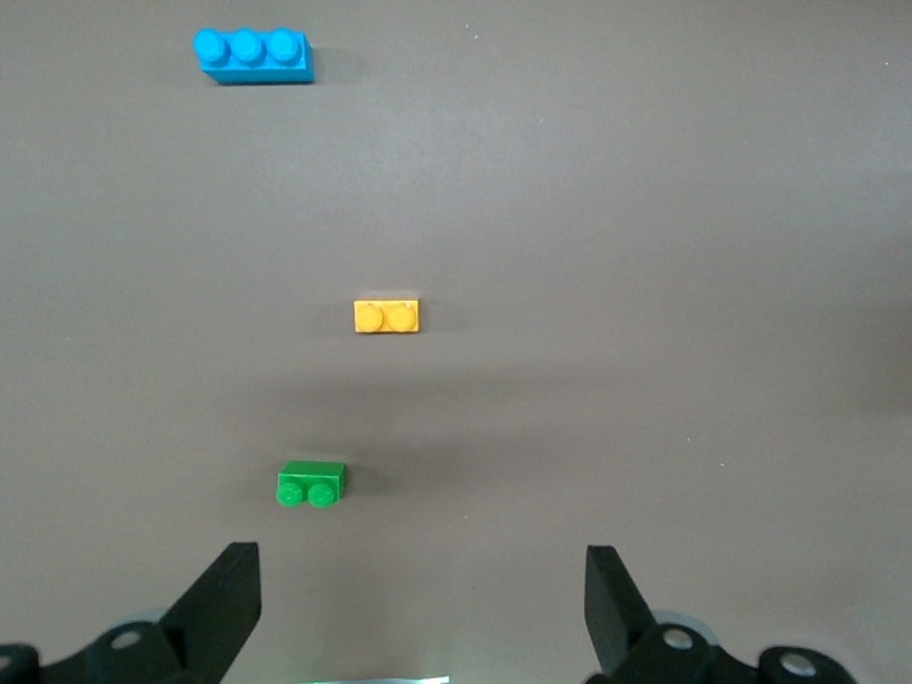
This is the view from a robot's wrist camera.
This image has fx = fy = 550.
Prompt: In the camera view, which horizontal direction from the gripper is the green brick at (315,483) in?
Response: Left

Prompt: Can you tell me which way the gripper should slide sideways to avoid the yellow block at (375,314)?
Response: Right

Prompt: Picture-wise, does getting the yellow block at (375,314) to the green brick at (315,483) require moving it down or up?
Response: Down

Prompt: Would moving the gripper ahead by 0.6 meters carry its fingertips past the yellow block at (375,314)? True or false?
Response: True

